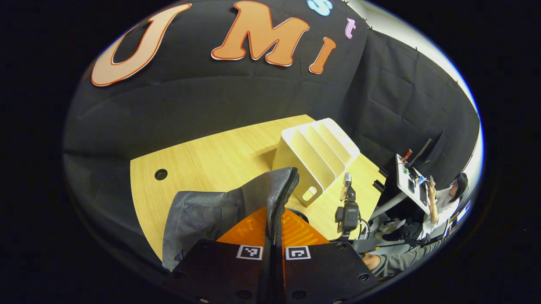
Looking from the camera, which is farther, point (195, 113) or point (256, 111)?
point (256, 111)

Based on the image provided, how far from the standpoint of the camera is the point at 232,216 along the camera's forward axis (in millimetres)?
350

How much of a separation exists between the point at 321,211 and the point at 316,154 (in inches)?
9.78

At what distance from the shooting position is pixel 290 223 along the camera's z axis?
0.335ft

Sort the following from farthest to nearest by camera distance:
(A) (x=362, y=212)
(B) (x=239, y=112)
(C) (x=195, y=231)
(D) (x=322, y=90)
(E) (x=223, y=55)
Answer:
(D) (x=322, y=90)
(B) (x=239, y=112)
(A) (x=362, y=212)
(E) (x=223, y=55)
(C) (x=195, y=231)

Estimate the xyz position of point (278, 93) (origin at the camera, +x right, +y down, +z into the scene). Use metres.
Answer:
(0.043, -0.351, 0.687)

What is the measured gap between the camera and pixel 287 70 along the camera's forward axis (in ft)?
1.92

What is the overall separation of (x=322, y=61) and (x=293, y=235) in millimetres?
912

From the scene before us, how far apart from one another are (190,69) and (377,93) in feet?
3.98

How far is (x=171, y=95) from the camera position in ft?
1.23

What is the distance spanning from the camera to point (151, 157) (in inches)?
18.61

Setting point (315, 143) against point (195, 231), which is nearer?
point (195, 231)

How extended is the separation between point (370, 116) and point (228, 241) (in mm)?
1279

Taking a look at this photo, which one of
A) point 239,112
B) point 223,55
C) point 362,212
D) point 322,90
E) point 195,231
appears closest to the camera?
point 195,231

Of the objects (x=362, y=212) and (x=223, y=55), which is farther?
(x=362, y=212)

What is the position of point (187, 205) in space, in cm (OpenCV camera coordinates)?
(-24.9, 18.1, 33.8)

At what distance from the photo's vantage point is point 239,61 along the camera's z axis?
0.43 metres

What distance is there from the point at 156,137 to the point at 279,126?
0.68 meters

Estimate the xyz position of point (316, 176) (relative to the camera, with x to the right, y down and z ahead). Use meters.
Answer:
(0.165, 0.098, 0.480)

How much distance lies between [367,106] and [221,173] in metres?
1.18

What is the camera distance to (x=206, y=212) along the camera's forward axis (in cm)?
34.2

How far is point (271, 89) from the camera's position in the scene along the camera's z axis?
2.078 ft

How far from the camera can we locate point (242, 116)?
2.301 ft
